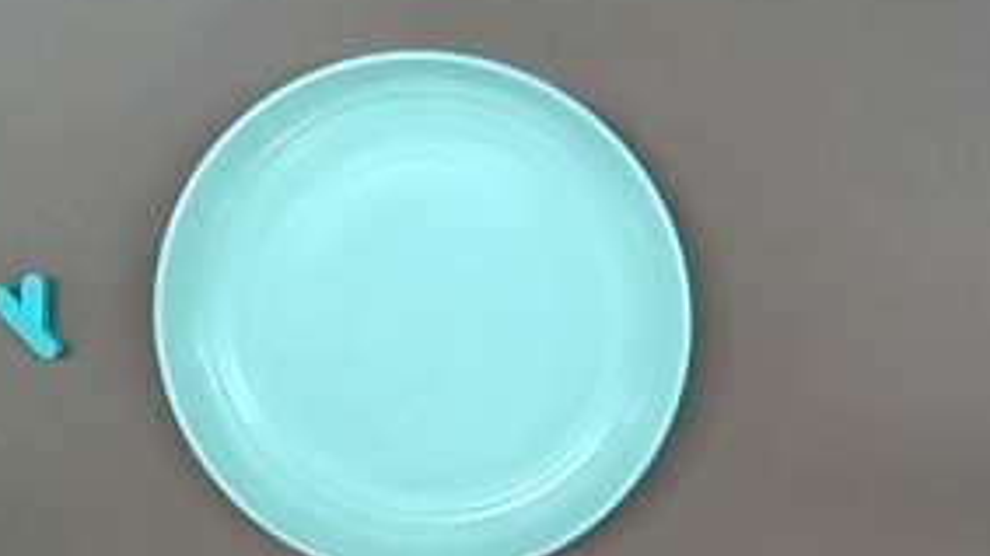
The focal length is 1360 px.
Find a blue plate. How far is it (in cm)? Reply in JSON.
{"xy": [421, 288], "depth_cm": 51.8}
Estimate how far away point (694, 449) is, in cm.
53.5
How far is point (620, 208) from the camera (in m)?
0.499
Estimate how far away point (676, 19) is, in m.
0.504
